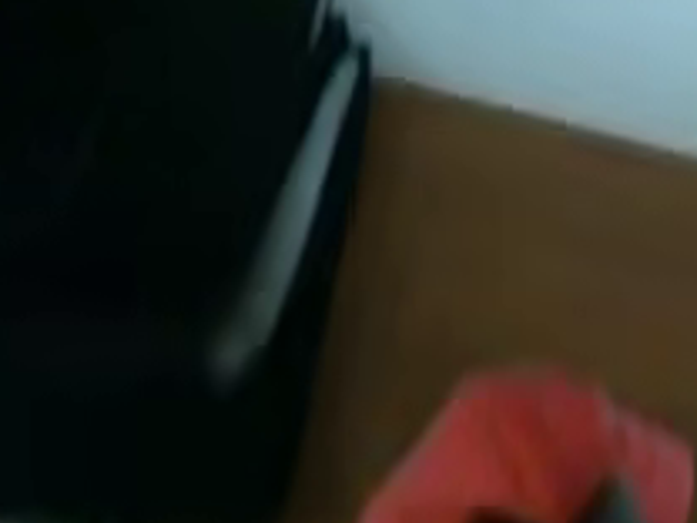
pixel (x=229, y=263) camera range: 516 mm
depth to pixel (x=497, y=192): 583 mm
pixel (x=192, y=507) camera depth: 491 mm
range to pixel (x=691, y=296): 537 mm
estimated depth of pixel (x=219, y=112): 553 mm
